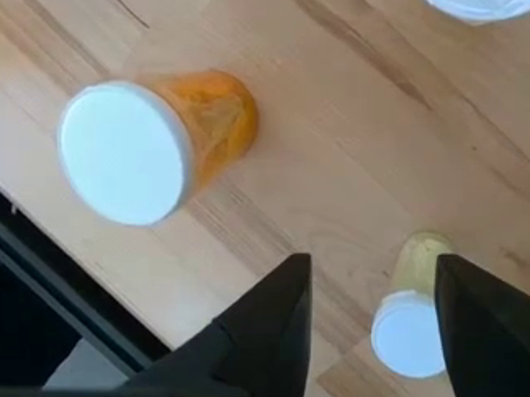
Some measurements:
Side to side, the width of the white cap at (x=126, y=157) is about 1.7 in.
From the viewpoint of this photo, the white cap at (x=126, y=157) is 6.1 in away.
